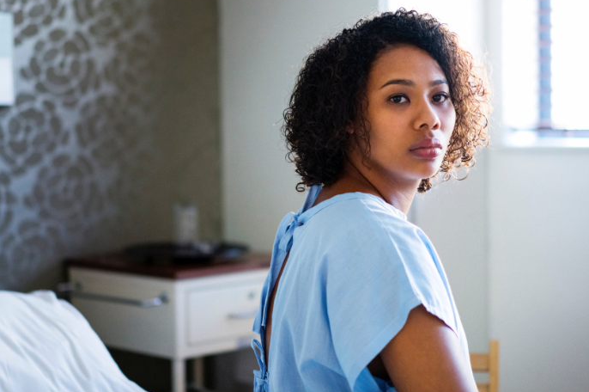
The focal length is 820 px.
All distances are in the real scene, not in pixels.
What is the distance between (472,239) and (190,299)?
2.73ft

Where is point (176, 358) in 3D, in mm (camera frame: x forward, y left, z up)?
(2414, 350, -482)

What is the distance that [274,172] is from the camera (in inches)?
110

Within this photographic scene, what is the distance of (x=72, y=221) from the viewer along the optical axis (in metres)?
2.61

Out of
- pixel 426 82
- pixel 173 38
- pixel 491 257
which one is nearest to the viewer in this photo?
pixel 426 82

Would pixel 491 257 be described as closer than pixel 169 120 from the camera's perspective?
Yes

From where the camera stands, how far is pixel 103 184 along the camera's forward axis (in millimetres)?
2680

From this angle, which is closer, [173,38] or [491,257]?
[491,257]

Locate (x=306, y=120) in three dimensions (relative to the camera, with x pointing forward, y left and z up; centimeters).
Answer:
(128, -2, 12)

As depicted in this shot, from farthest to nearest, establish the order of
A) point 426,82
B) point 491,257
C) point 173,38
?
point 173,38 → point 491,257 → point 426,82

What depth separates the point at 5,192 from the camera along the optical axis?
2.42m

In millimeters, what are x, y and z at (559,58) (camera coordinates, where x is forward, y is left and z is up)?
(2329, -737, 382)

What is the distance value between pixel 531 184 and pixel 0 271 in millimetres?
1552

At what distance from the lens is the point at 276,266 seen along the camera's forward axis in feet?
4.17

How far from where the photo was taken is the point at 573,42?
229 centimetres

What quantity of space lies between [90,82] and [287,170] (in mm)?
707

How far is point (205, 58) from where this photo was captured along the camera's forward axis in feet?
9.64

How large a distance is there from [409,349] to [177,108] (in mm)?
2012

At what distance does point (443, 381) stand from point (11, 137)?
1819 millimetres

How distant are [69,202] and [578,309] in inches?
60.4

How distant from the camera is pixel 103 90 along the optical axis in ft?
8.77

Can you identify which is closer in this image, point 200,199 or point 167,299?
point 167,299

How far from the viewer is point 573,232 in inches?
83.1
